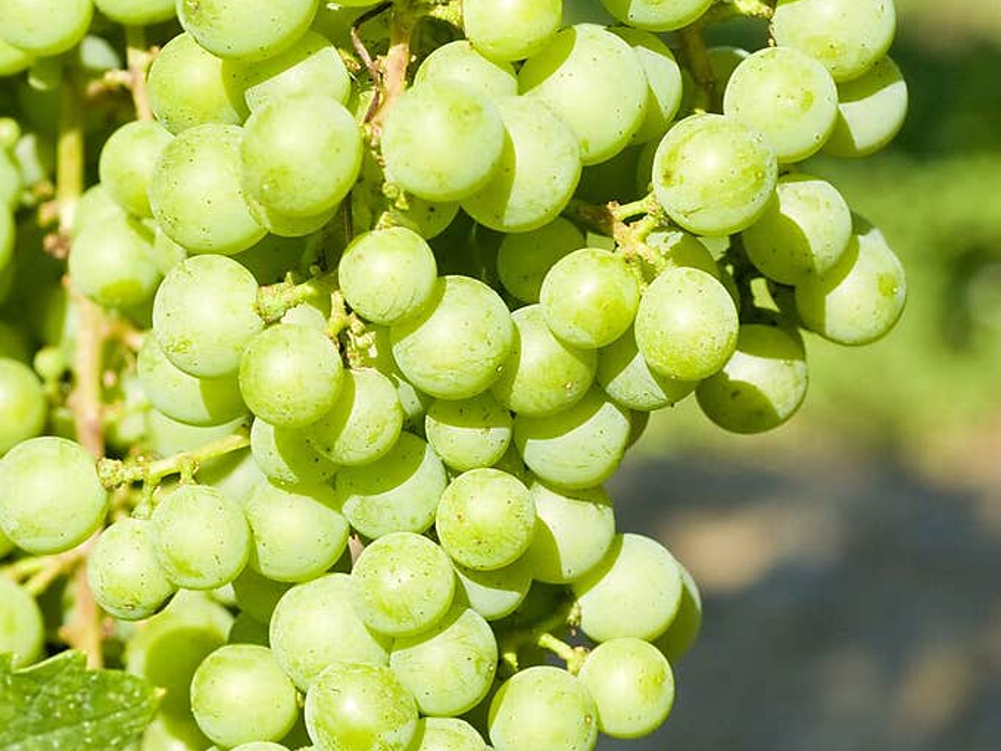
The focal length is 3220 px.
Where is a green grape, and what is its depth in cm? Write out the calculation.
Pixel: (529, 170)
Edge pixels: (505, 231), (551, 109)
Size in the image = √((551 - 505)² + (231 - 109)²) = 130 px
True size ≈ 1.4 cm
Depth = focal length × true size / size in the image = 3220 × 1.4 / 130 = 34.7 cm
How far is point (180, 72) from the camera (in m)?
0.36
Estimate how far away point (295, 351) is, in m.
0.34
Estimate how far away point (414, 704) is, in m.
0.36
